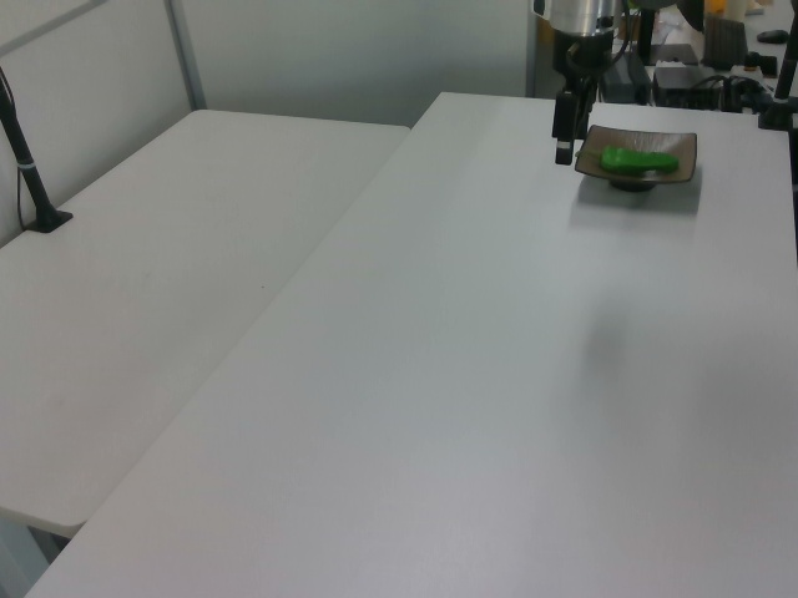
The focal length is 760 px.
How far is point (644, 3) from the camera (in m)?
0.828
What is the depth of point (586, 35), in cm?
94.8
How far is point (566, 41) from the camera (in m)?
0.956
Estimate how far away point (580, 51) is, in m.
0.955
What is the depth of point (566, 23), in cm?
93.8
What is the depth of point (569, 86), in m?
0.983
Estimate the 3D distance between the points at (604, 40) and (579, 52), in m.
0.034
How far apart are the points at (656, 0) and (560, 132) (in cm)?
21.0
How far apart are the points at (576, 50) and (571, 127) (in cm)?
9.5
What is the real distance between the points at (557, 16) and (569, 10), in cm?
2.0
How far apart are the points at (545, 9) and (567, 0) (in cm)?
6.3
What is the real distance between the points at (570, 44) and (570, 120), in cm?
9.3
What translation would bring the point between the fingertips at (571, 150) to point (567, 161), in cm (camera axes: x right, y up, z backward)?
-1.6, -2.4, 4.7
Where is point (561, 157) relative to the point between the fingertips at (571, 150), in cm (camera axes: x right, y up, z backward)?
-2.4, -1.9, 4.7
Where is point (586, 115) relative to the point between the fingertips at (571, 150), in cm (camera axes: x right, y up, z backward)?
2.3, 5.1, -1.0
